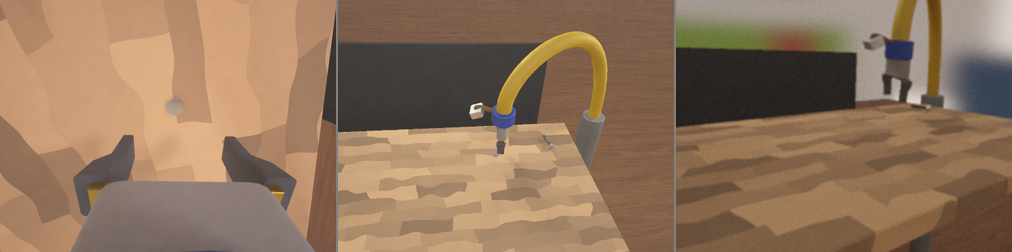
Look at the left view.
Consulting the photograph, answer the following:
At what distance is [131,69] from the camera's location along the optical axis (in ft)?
0.571

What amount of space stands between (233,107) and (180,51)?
8.3 centimetres

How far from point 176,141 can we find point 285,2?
0.166 m

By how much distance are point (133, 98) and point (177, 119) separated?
0.051 meters

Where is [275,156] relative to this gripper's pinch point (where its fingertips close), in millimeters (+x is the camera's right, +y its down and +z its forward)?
(129, 21, 87)

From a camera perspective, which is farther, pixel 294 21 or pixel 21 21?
pixel 294 21

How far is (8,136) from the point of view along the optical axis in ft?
0.616

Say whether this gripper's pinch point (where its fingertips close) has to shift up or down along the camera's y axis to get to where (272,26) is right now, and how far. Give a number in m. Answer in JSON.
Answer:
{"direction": "up", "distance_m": 0.111}

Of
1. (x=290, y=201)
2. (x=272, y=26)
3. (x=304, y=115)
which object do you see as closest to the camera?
(x=272, y=26)

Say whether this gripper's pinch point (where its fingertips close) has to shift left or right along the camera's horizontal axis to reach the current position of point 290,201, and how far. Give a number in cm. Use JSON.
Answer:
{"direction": "right", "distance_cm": 17.5}

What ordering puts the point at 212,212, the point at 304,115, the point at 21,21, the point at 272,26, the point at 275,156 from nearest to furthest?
the point at 212,212 → the point at 21,21 → the point at 272,26 → the point at 304,115 → the point at 275,156

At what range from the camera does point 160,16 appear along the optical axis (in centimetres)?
15.9

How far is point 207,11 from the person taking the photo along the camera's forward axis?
0.161m

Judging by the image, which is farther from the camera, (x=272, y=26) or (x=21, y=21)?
(x=272, y=26)

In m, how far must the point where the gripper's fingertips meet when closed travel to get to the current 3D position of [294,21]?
0.161

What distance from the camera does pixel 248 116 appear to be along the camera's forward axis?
0.683 ft

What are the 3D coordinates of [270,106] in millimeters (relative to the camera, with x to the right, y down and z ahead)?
(115, -21, 206)

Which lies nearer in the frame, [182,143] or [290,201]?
[182,143]

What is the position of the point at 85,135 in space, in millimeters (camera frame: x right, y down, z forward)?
(-88, 10, 196)

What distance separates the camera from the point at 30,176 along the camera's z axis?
0.210m

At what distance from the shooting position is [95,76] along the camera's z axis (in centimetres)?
17.3

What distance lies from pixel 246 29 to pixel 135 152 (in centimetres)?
16.7

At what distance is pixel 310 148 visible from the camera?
23.7 cm

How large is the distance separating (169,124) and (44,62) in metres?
0.130

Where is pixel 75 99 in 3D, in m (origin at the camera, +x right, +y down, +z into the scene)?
(-0.090, -0.025, 0.180)

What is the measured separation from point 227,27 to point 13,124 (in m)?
0.226

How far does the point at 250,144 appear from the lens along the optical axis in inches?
8.83
